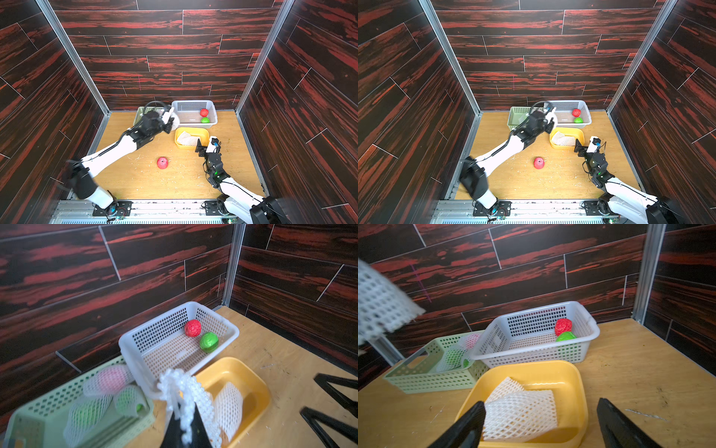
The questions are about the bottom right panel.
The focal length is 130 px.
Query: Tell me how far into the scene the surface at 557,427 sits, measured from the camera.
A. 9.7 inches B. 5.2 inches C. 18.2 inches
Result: A. 9.7 inches
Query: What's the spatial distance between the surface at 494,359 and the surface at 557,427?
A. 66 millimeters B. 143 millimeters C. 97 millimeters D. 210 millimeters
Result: D. 210 millimeters
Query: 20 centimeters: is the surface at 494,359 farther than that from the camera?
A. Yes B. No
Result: A. Yes
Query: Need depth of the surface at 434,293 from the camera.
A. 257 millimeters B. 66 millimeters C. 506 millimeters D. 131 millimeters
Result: C. 506 millimeters
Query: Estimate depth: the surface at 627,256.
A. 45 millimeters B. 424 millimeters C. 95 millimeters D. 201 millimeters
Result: B. 424 millimeters
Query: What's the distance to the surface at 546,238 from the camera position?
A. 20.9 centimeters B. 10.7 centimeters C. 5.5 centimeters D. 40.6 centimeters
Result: D. 40.6 centimeters
